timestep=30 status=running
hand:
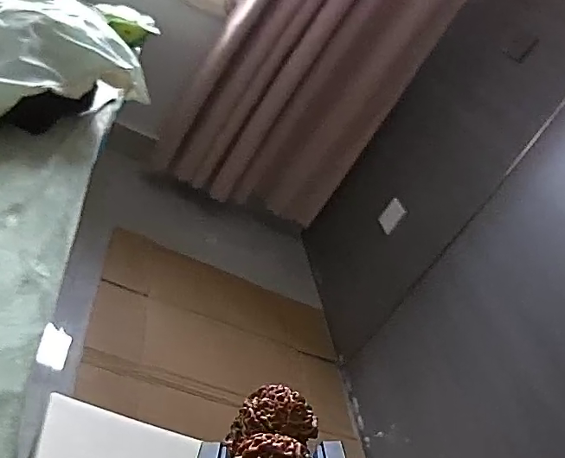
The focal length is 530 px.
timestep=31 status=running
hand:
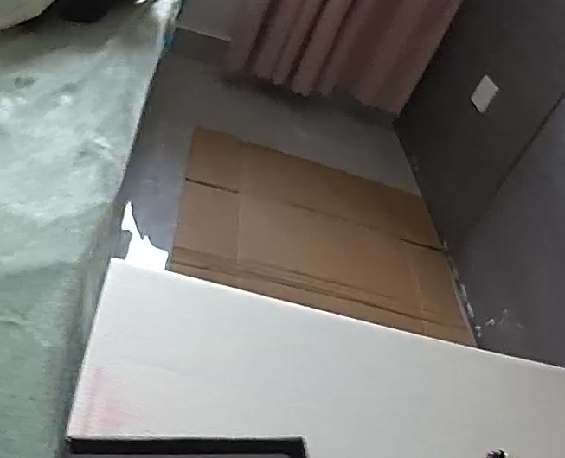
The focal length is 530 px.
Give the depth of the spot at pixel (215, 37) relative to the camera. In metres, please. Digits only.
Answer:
1.65
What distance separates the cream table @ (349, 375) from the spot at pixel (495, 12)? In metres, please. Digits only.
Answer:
1.37
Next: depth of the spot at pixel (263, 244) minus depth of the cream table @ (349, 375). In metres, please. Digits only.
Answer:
0.77
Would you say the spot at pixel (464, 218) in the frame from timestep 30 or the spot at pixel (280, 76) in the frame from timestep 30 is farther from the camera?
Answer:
spot at pixel (280, 76) in the frame from timestep 30
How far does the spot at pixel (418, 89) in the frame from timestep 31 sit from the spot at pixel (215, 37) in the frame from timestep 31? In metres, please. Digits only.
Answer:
0.68
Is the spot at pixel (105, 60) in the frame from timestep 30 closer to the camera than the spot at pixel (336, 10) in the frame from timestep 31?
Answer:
yes
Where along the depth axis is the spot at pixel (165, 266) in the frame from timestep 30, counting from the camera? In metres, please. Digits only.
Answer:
1.36
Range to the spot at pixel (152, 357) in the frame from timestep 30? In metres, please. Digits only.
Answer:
1.07
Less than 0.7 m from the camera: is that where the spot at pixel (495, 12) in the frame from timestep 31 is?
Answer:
no
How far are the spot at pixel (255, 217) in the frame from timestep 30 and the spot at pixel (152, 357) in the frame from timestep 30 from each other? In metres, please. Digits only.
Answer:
0.89
